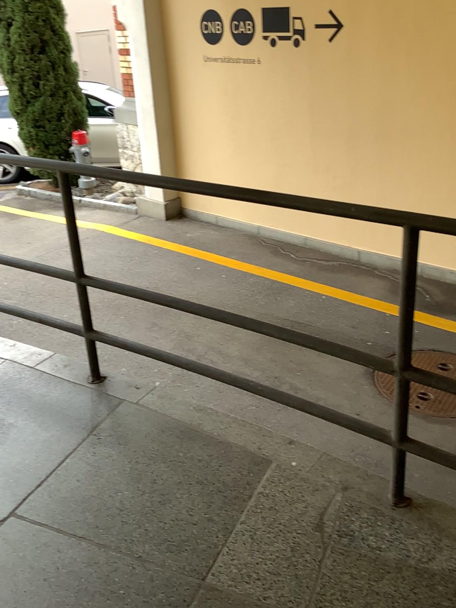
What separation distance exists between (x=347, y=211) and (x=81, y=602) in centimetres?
130

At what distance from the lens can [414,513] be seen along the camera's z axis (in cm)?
198

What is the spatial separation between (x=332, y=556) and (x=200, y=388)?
148 cm

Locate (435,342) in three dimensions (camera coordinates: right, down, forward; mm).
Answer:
(1480, 275, 4636)

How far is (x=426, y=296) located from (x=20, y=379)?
3.25 meters

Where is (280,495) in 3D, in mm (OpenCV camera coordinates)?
(165, 603, 2084)

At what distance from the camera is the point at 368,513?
1990 millimetres

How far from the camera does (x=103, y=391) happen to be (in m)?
2.69

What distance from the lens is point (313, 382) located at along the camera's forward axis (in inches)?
168

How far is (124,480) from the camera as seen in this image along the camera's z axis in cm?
219

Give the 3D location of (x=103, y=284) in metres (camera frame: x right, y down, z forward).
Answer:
(-0.47, -0.07, 2.46)

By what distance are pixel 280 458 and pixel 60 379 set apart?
1058mm

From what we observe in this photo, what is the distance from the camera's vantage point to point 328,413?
1.98 m

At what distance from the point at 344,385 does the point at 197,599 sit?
103 inches

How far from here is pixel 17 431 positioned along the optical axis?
8.08 ft

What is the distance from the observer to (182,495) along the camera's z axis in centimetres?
211

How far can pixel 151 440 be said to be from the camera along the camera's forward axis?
2.37 metres
